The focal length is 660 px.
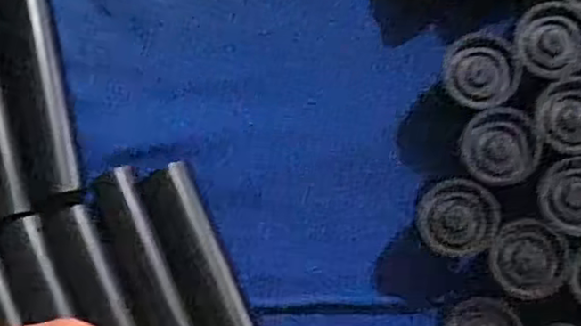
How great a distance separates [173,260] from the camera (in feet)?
1.042

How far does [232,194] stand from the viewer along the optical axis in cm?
35.5

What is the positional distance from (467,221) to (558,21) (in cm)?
10.0

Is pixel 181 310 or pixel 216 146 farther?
pixel 216 146

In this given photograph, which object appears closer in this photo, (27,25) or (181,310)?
(181,310)

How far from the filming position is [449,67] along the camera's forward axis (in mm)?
310

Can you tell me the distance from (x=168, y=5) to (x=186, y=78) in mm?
42

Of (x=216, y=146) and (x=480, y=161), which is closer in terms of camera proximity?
(x=480, y=161)

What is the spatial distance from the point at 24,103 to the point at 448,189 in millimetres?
214

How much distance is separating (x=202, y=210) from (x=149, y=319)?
58mm

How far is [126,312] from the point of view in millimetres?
317

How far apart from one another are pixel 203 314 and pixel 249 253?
0.049 meters

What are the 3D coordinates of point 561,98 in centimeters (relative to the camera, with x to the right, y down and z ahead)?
(12.3, -2.9, 30.1)

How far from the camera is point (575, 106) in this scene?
11.78 inches

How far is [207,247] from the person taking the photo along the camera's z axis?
1.049 feet

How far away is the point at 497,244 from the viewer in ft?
0.968

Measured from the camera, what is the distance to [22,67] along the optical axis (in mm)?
342

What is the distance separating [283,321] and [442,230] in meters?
0.099

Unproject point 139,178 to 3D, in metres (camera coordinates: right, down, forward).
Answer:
(-0.075, 0.008, 0.329)

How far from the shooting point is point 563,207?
0.293 metres

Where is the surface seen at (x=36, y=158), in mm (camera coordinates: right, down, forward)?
(-127, -2, 333)
